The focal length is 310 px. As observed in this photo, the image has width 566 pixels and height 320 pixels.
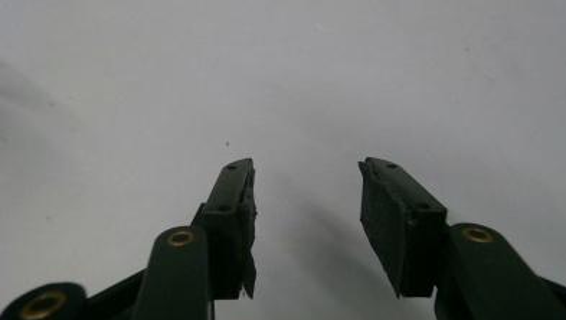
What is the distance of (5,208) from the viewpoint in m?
0.141

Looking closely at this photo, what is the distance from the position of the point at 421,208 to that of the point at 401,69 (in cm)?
11.4

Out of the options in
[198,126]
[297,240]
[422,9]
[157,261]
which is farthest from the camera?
[422,9]

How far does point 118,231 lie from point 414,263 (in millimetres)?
118

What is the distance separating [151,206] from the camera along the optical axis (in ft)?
0.450

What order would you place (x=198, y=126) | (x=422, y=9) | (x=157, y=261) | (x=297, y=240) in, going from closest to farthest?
(x=157, y=261) → (x=297, y=240) → (x=198, y=126) → (x=422, y=9)

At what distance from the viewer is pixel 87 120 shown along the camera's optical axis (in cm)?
15.8

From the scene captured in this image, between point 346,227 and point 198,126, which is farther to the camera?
point 198,126

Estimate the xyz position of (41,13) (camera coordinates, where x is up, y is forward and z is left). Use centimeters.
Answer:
(9.1, 19.4, 15.1)

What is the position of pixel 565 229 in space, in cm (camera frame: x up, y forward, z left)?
(-2.8, 12.6, -11.4)

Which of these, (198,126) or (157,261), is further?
(198,126)

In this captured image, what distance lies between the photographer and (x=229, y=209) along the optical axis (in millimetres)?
73

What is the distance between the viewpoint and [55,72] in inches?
6.80

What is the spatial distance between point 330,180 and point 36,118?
0.502 ft

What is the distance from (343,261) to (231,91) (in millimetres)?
98

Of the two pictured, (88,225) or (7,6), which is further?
(7,6)

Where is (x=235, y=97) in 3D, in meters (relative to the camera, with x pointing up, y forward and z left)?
(0.032, 0.159, 0.024)

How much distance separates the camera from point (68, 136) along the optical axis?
155 millimetres

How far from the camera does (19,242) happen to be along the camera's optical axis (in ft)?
0.438

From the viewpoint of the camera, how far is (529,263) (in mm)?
122

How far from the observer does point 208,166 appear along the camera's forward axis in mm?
144

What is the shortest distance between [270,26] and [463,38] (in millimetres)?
105

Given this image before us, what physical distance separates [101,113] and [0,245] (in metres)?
0.072
